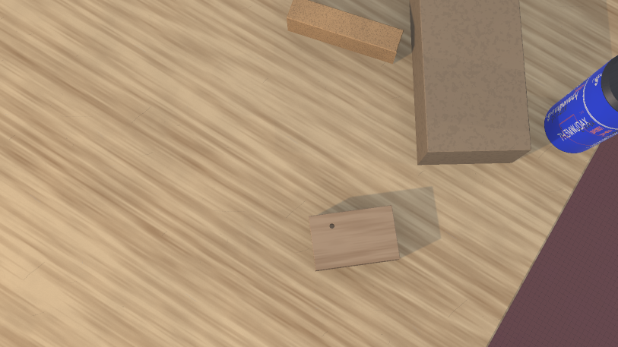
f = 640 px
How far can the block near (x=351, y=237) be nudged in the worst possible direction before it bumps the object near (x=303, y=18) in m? 0.143
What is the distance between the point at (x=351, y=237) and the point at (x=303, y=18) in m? 0.210
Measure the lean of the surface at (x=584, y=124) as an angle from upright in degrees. 0
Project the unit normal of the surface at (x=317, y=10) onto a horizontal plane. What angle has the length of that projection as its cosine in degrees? 90
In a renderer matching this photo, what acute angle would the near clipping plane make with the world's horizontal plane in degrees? 11
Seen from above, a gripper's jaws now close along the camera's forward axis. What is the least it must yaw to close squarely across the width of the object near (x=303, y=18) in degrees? 19
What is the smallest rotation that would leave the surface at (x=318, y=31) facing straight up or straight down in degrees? 89
